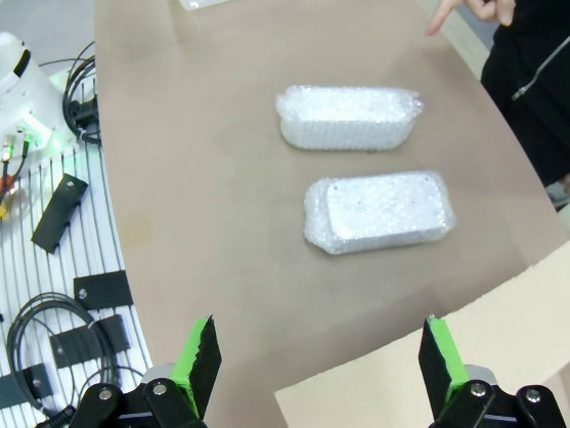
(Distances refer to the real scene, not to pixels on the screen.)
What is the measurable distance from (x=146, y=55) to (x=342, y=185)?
408 millimetres

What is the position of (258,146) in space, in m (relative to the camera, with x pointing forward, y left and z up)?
(0.494, 0.036, 0.090)

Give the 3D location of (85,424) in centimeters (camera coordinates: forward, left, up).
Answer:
(7.6, 5.3, -5.5)

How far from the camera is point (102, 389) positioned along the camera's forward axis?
0.09 meters

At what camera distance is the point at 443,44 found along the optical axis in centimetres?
56.1

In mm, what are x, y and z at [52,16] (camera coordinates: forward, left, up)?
(1887, 1567, 1321)

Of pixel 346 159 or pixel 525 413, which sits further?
pixel 346 159

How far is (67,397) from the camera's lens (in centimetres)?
50.7

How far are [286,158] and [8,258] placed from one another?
23.49 inches

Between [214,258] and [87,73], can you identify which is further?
[87,73]

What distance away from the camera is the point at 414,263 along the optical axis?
0.44 m

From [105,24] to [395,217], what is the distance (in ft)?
2.08

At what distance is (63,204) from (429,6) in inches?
82.19

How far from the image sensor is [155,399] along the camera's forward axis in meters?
0.09

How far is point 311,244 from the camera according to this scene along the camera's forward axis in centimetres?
44.7

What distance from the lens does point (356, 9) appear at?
587 mm

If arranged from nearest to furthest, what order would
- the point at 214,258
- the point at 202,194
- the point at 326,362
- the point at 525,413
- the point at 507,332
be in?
the point at 525,413
the point at 507,332
the point at 326,362
the point at 214,258
the point at 202,194

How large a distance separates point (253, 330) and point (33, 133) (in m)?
0.60

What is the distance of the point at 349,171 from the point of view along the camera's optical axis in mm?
479

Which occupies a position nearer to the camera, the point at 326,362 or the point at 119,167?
the point at 326,362

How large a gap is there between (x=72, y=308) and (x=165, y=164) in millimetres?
297

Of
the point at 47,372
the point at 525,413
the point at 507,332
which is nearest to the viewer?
the point at 525,413

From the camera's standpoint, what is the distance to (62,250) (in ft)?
1.98
